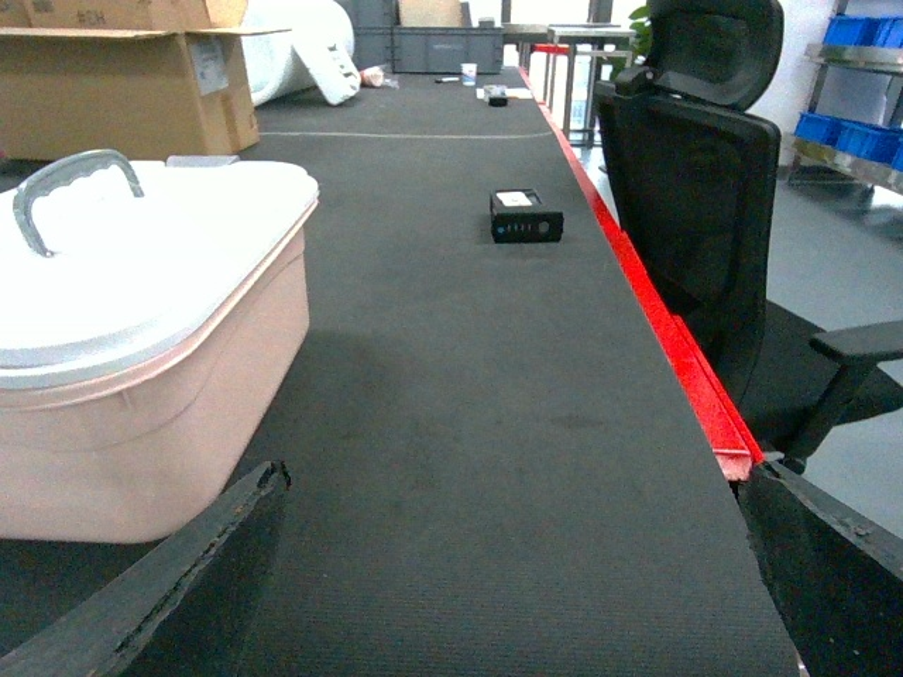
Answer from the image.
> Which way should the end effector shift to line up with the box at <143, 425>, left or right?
Left.
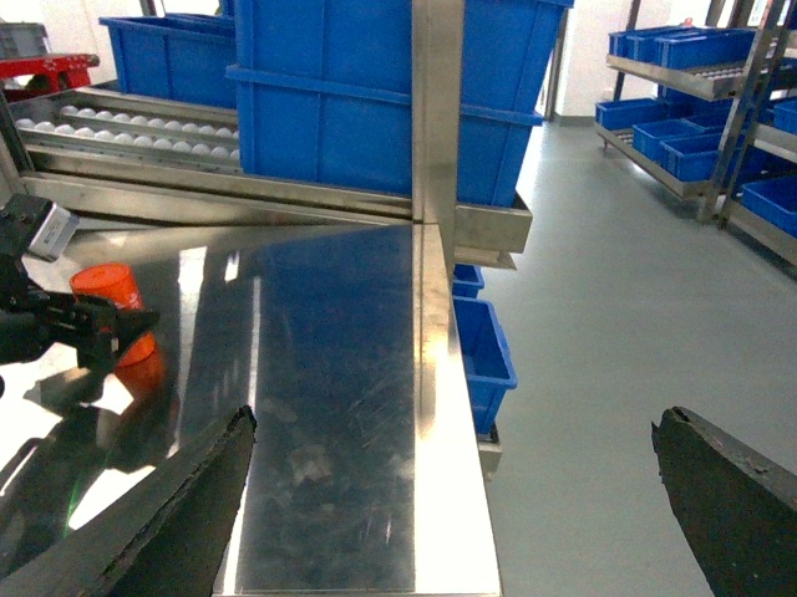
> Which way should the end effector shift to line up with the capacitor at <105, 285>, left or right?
Left.
